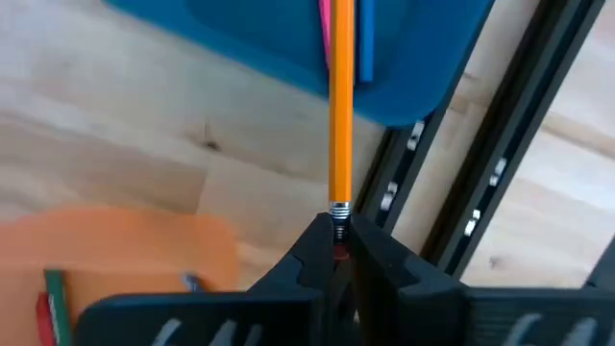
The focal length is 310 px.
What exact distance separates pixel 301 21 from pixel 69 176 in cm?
14.9

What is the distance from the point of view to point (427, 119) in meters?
0.174

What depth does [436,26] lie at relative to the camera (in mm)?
158

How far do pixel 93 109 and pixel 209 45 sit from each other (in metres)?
0.069

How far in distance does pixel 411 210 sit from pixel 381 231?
0.369 feet

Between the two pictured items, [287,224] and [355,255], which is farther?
[287,224]

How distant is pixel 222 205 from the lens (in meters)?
0.181

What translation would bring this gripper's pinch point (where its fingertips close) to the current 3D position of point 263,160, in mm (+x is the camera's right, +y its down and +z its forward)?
(-39, -26, 68)

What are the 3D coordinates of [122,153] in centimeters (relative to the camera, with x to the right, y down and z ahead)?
(-10.4, -1.1, 16.8)

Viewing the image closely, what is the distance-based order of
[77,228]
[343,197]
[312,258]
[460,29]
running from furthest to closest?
[77,228] > [460,29] > [343,197] > [312,258]

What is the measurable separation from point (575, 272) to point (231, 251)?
0.787 ft

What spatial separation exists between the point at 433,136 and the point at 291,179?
0.085 meters

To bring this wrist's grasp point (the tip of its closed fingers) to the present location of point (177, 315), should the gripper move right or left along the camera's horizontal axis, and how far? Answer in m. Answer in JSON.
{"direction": "left", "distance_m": 0.026}

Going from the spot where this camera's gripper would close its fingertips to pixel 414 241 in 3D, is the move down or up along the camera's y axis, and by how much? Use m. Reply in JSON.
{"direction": "down", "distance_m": 0.025}

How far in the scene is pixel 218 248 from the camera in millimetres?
187

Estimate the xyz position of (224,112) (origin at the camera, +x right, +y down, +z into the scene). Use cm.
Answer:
(-4.8, -3.2, 16.8)

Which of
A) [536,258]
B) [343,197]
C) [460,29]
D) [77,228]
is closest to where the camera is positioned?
[343,197]

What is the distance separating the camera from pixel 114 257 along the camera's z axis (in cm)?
18.1

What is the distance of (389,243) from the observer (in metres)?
0.081

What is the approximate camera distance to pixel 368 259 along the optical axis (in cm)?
7.6

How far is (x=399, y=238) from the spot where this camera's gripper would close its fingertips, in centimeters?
10.2

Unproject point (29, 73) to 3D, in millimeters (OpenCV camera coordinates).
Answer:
(-141, -49, 153)

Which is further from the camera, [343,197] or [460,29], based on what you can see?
[460,29]

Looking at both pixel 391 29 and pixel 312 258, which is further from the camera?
pixel 391 29

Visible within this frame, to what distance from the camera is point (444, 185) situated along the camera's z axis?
7.59 inches

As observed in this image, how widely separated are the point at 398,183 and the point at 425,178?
2.1cm

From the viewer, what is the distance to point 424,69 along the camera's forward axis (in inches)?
6.02
